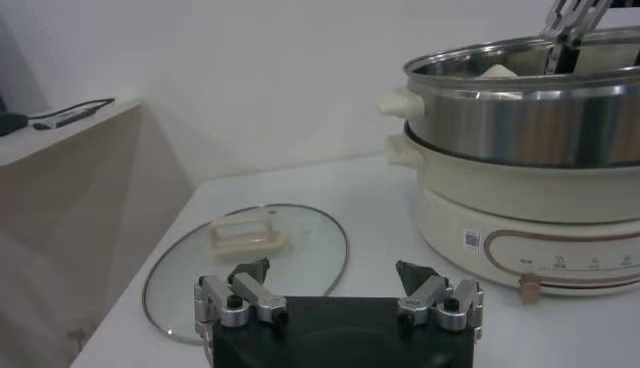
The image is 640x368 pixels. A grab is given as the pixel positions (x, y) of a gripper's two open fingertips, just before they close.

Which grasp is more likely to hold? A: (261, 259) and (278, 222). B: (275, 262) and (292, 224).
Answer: A

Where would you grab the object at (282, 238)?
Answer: [[260, 259], [274, 222]]

